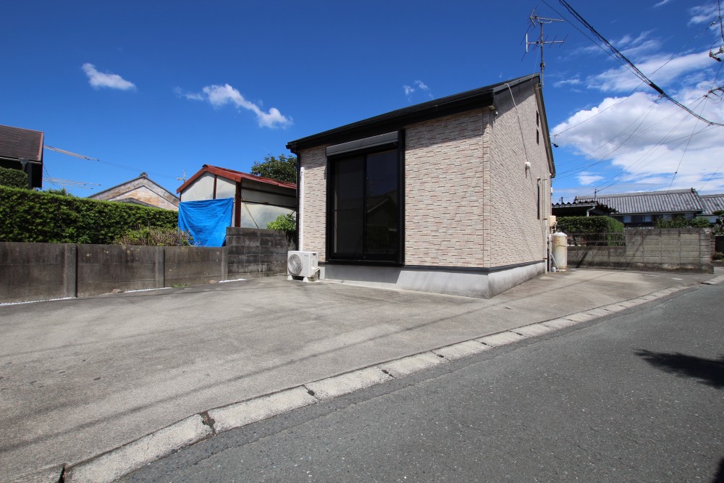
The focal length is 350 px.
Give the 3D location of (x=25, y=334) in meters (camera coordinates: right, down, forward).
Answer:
(-4.28, 1.19, 4.42)

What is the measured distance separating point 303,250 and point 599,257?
11622 millimetres

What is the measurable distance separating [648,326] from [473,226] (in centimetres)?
340

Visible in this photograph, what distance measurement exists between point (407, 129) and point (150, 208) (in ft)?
25.1

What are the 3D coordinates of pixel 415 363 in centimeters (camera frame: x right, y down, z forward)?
(57, 129, 368)

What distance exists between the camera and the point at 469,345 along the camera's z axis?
4305 millimetres

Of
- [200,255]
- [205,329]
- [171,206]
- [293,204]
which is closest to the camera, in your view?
[205,329]

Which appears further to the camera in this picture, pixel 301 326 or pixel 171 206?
pixel 171 206

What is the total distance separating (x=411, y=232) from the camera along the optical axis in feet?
27.7

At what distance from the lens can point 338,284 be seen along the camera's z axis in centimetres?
930

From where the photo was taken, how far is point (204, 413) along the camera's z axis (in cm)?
255

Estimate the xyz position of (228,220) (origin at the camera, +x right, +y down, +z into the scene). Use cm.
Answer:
(-428, -67, 1114)

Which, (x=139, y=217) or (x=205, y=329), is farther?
(x=139, y=217)

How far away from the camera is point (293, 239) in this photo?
11406mm

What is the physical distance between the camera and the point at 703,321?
18.0 ft

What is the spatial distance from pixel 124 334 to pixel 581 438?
503 cm

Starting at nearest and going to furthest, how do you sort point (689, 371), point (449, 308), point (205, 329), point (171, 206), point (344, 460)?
point (344, 460)
point (689, 371)
point (205, 329)
point (449, 308)
point (171, 206)

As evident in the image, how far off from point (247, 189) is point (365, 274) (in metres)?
5.84

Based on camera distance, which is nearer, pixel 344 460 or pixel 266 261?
pixel 344 460

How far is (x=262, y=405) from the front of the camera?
2713mm

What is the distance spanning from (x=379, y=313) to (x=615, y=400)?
3.55 meters

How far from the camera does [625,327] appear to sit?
205 inches

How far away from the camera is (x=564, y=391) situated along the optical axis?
118 inches
